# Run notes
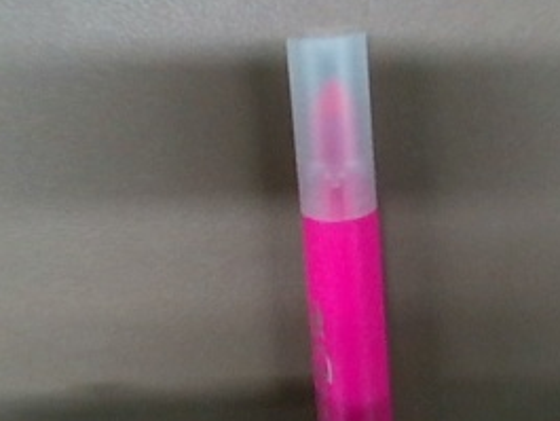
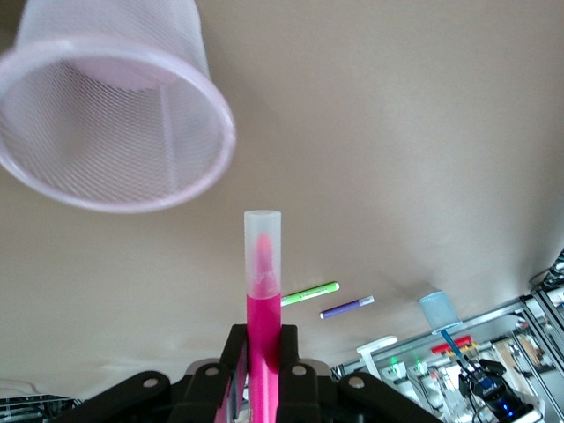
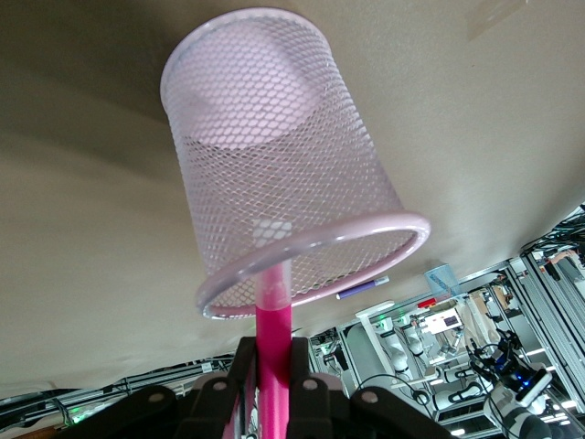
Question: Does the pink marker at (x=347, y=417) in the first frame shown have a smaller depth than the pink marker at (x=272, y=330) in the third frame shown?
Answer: no

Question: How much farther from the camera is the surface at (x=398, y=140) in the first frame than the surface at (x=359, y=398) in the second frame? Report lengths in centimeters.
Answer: 6.5 centimetres

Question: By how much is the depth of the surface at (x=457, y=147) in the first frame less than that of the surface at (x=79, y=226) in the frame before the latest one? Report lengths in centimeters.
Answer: 15.5 centimetres

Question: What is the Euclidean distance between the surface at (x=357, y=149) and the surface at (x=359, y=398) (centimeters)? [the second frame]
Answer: 27.0 centimetres

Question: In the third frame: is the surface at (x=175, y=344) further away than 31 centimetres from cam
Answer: yes

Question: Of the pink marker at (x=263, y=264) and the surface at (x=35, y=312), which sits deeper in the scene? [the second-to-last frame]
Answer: the surface at (x=35, y=312)

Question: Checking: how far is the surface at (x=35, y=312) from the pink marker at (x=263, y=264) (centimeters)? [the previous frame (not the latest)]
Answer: 43.9 centimetres

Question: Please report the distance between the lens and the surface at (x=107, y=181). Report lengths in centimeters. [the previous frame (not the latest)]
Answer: 17.2 centimetres

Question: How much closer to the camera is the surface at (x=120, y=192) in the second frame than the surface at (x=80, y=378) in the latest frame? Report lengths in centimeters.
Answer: 55.8 centimetres

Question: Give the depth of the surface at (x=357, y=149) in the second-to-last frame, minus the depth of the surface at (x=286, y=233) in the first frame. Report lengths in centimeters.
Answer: 16.6 centimetres

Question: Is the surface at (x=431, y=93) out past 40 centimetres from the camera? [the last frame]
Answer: no

